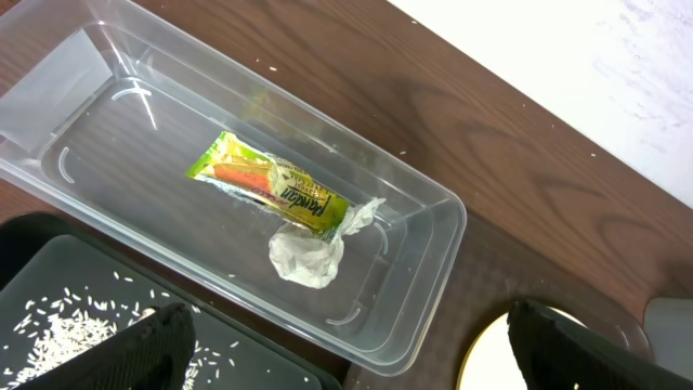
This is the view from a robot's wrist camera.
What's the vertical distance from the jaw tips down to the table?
222 mm
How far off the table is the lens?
320 mm
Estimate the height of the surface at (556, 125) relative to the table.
0 mm
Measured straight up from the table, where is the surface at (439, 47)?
0 mm
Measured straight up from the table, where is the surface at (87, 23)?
76 mm
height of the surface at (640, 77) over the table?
96 mm
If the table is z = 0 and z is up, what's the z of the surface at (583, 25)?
105 mm
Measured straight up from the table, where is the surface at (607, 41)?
106 mm
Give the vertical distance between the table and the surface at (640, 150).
26 mm
